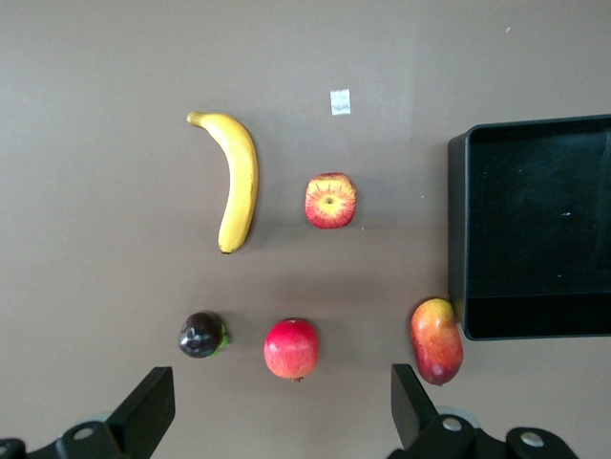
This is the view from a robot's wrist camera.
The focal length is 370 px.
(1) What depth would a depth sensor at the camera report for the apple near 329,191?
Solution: 44.1 cm
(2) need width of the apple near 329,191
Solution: 6.0 cm
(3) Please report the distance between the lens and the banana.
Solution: 46.4 cm
